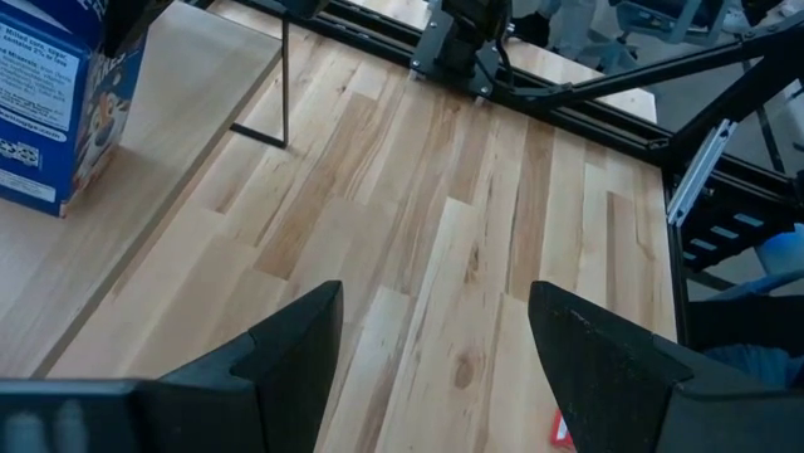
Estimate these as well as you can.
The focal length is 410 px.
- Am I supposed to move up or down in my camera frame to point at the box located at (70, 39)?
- Up.
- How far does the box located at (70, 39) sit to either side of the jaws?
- 15.0 cm to the left.
